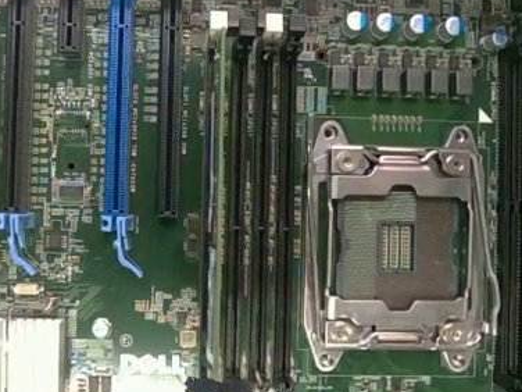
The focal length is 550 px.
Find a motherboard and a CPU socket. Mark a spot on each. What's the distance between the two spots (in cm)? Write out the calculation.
Motherboard: pixel (264, 135), depth ≈ 22.8 cm
CPU socket: pixel (396, 243), depth ≈ 22.8 cm
Offset across the image ≈ 7.1 cm
Depth offset = 22.8 - 22.8 = 0.0 cm
Total distance = √(offset across the image² + depth offset²) = √(7.1² + 0.0²) = 7.1 cm
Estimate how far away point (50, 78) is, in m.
0.227
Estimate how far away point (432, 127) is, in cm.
23.2
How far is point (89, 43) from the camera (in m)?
0.228
